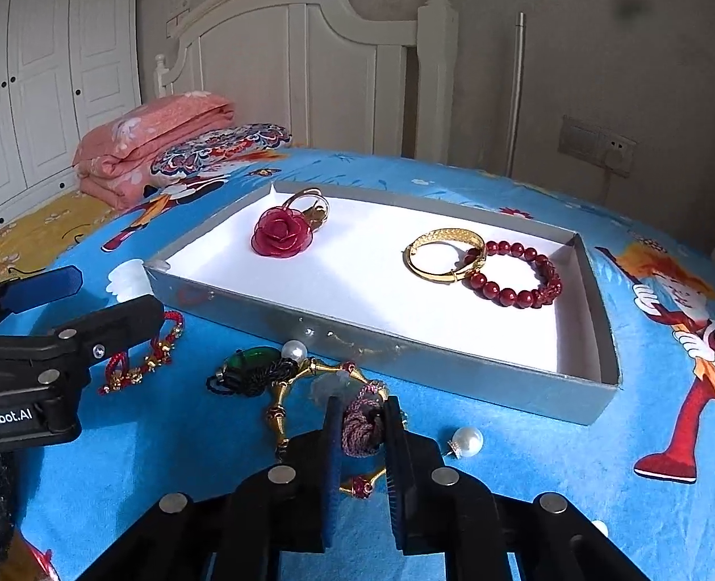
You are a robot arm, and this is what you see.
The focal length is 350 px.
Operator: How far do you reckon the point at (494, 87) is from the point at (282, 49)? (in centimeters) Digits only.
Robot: 65.2
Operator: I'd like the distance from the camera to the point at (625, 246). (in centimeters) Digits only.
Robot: 31.1
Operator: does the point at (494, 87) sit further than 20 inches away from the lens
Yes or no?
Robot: Yes
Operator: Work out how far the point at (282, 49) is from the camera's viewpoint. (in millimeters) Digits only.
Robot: 888
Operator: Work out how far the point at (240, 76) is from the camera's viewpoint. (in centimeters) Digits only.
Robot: 104.4
